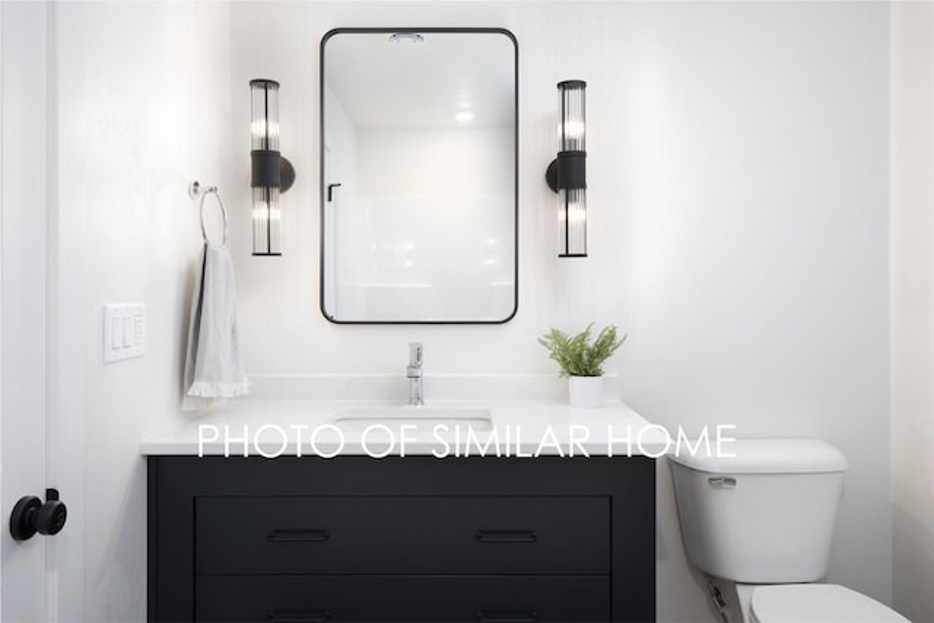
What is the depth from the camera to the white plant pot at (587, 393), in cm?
193.2
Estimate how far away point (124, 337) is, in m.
1.411
